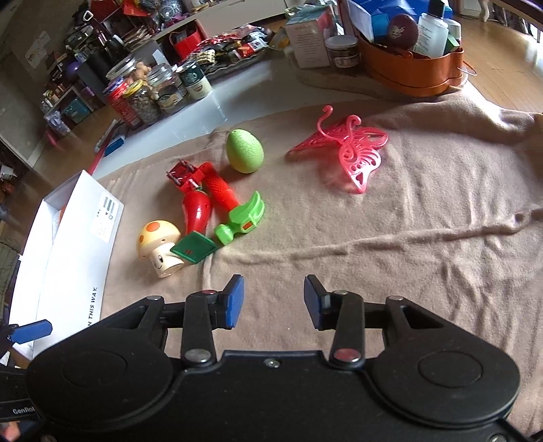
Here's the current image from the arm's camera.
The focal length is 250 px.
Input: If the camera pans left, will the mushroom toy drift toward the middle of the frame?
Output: yes
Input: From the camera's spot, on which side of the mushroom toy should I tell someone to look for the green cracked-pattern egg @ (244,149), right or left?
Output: right
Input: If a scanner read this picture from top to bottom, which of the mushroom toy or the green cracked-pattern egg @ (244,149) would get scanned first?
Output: the green cracked-pattern egg
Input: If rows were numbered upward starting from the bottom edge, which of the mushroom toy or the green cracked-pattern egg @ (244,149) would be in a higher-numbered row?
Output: the green cracked-pattern egg
